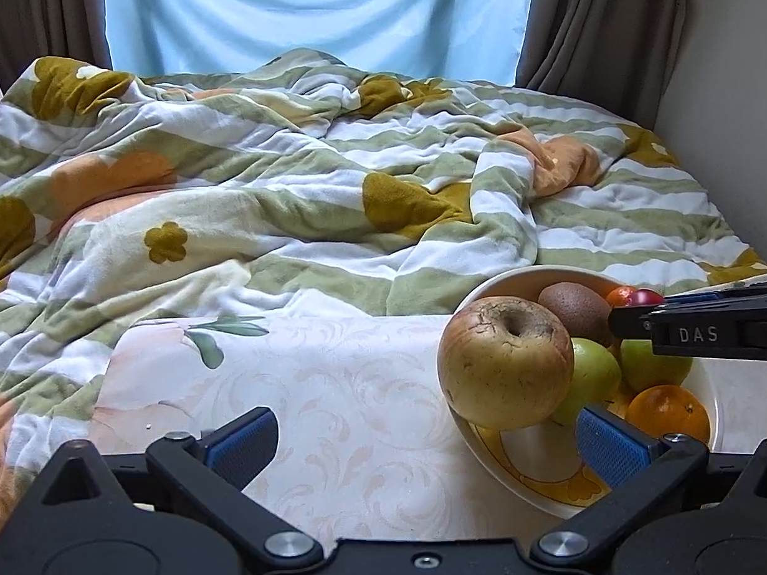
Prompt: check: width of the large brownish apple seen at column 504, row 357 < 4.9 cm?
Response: No

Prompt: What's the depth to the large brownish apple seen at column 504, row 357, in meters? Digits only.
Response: 0.209

